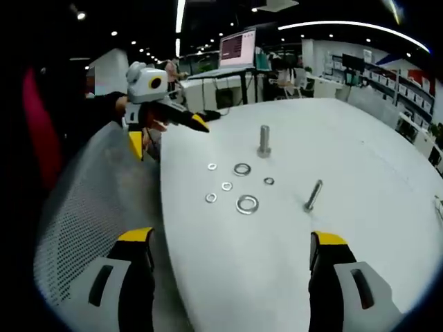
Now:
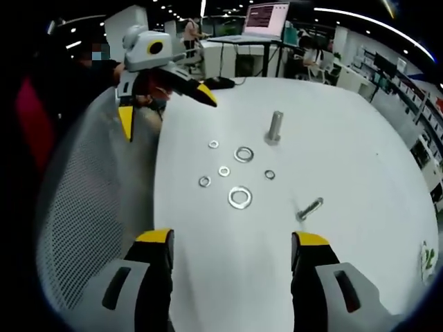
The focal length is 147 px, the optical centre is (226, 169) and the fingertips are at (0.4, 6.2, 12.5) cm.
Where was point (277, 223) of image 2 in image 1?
[287, 220]
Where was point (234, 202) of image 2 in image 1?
[242, 209]
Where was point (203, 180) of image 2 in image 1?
[209, 197]
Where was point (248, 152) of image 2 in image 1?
[245, 167]
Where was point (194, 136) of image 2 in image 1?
[192, 162]
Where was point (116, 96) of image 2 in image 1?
[124, 123]
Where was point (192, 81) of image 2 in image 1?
[187, 112]
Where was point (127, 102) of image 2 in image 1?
[135, 128]
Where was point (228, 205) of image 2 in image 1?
[237, 212]
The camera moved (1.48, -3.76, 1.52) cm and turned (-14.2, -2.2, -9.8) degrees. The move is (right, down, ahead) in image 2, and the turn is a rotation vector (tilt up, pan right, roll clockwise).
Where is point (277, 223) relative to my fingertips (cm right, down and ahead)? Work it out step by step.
Match in image 1: (287, 220)
Lens distortion: small
Corrected for the turn = (287, 220) rotated by (14.2, 2.2, 9.8) degrees = (284, 192)
Parallax in y = 192 - 223 = -31 px
Pixels from centre = 192 - 169 = 23 px
Depth = (focal length · move down - pixels from centre · move ahead) / parallax = (147 · (-3.76) - 23 · 1.52) / (-31) = (-552.72 - 34.96) / (-31) = -587.68 / (-31) = 19.0 cm
Right of the camera ≈ 7.2 cm
Down from the camera ≈ 7.8 cm
From the fingertips = (right, down, depth) - fingertips = (7.2, 7.8, 19.0) - (0.4, 6.2, 12.5) = (6.8, 1.6, 6.5) cm
Between the fingers? no
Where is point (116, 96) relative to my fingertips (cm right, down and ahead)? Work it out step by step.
Match in image 1: (124, 123)
Lens distortion: too large to triangulate
Estimated depth ≈ 14.9 cm
Right of the camera ≈ -16.1 cm
Down from the camera ≈ -10.6 cm
From the fingertips = (right, down, depth) - fingertips = (-16.1, -10.6, 14.9) - (0.4, 6.2, 12.5) = (-16.5, -16.8, 2.4) cm
Between the fingers? no
